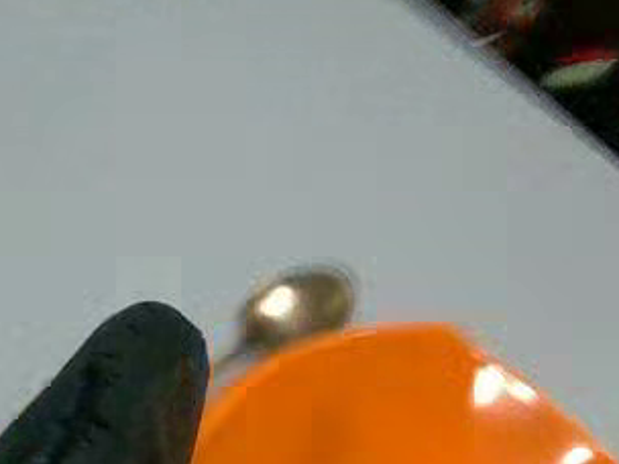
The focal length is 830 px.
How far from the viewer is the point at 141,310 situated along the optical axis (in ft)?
0.32

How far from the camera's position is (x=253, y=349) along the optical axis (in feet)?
1.07

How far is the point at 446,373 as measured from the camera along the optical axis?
298 mm

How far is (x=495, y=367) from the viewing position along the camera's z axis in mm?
300

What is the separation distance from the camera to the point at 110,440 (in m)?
0.07

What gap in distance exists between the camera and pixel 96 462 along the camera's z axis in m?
0.07

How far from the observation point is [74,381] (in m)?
0.08

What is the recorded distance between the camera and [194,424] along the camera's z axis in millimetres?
97

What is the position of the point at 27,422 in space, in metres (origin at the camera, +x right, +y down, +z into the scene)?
(-0.023, 0.016, 0.070)

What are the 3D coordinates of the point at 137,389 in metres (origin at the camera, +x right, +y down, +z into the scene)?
(-0.016, 0.015, 0.078)

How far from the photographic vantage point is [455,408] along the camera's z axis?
0.30 metres
